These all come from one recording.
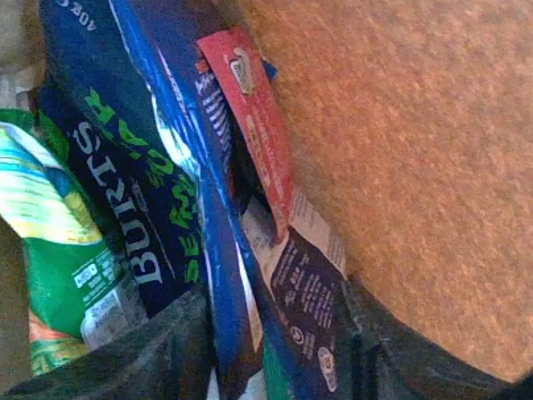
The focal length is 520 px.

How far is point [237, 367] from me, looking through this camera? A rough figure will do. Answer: Approximately 6 in.
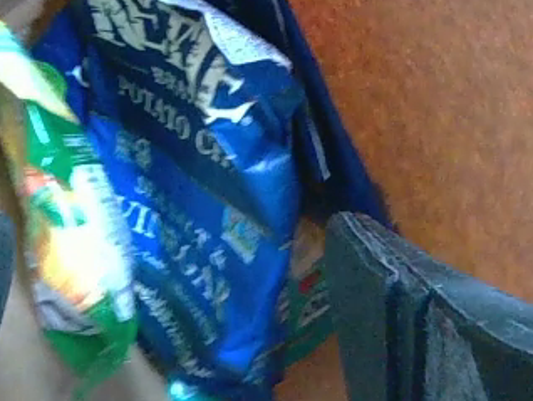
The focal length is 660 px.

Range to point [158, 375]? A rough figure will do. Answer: 14 in.
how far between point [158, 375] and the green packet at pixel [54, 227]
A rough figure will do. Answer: Estimated: 5 in.
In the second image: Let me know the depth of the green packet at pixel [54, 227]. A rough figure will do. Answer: Its depth is about 11 in.
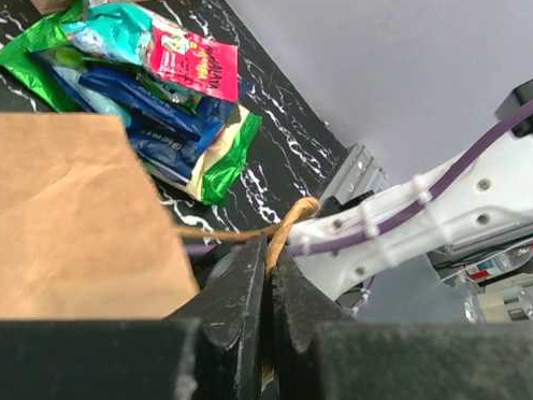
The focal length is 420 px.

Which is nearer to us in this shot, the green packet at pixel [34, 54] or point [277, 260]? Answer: Point [277, 260], I think.
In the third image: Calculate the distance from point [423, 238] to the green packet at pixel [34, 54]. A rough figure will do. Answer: ~16 in
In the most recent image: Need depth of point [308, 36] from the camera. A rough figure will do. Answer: Roughly 30 in.
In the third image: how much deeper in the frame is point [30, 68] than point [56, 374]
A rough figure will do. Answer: By about 16 in.
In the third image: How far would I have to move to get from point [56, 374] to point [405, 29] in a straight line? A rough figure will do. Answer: I get 29 in.
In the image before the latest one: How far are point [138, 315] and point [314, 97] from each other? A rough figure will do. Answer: Around 6 in.
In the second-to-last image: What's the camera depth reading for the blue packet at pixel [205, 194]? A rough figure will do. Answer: About 11 in from the camera.
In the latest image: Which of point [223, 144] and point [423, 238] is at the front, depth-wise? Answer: Point [423, 238] is closer to the camera.
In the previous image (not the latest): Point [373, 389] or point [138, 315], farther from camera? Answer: That would be point [138, 315].
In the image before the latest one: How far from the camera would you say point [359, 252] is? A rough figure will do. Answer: It's 5 in away.
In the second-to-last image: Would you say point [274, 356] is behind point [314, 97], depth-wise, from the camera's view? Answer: yes
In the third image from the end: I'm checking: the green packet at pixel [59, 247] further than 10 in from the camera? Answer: no
